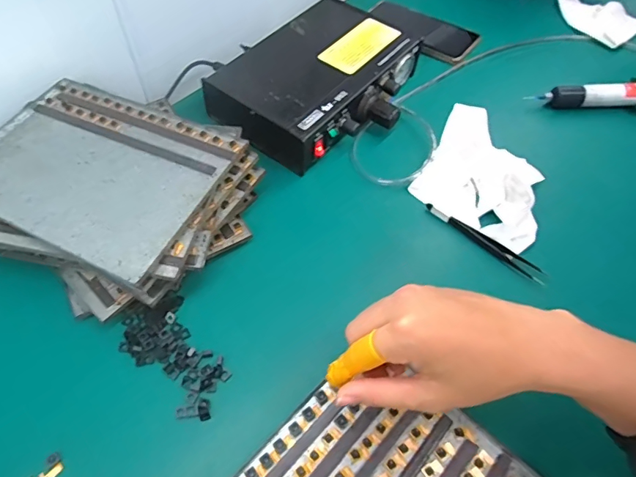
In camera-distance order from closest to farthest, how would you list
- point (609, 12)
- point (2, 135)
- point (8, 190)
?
point (8, 190), point (2, 135), point (609, 12)

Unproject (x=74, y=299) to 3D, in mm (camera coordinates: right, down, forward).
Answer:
(-227, 56, 408)

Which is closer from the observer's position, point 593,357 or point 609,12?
point 593,357

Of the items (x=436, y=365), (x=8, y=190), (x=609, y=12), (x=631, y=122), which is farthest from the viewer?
(x=609, y=12)

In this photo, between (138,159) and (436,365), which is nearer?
(436,365)

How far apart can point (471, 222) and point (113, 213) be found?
348 millimetres

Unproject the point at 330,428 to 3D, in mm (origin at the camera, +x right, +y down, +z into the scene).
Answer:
(8, 147, 365)

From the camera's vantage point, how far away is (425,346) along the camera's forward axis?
0.867 ft

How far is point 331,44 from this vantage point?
553mm

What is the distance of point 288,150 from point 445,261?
199 mm

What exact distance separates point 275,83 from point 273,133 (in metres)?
0.07

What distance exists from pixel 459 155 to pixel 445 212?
7.7cm

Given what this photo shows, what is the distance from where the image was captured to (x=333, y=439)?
14.20 inches

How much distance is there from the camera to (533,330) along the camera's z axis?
27.4 centimetres

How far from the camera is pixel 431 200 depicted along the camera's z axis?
0.49 m

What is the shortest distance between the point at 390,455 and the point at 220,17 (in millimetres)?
633

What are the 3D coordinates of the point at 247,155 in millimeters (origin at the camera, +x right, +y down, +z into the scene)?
(-73, -86, 462)

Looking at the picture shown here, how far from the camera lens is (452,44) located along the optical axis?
0.68m

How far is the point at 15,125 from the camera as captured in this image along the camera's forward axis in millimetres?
463

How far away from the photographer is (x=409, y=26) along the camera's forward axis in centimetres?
69.7

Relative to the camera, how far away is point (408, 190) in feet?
1.65

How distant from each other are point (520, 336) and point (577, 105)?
1.402 feet

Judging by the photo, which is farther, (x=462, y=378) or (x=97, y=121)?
(x=97, y=121)
